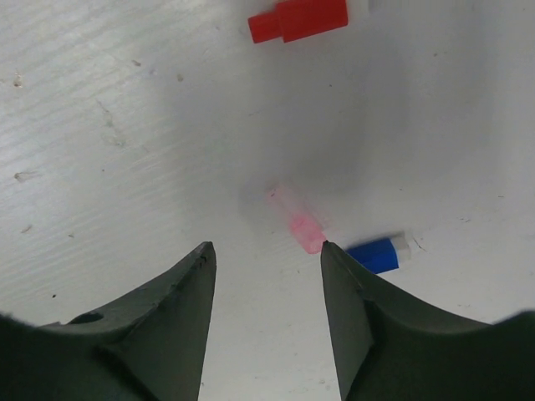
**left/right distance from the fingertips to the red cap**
0.01 metres to the right

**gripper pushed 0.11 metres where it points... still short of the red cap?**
no

